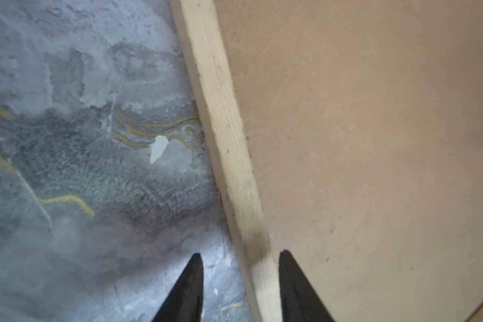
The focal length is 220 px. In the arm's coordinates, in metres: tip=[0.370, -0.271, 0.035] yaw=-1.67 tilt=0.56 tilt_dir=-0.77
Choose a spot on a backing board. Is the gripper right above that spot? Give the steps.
Backing board: pixel (388, 109)
Spot straight below the gripper: (223, 241)
Gap right in the image ≈ 0.109 m
Gap up in the image ≈ 0.069 m
Image right, in the arm's axes = (cos(yaw), sin(yaw)) = (cos(-1.67), sin(-1.67)) = (-0.099, -0.995)
Image up, in the arm's axes = (-sin(yaw), cos(yaw)) = (0.995, -0.099)
Move = gap right × image right + gap up × image up = 0.109 × (-0.099, -0.995) + 0.069 × (0.995, -0.099) = (0.058, -0.115) m
Target = tip + move = (0.370, -0.271) + (0.058, -0.115) = (0.428, -0.386) m
Length of the move = √(0.058² + (-0.115)²) = 0.129 m
Lined up (within 0.02 m)? 0.129 ≥ 0.02, so no
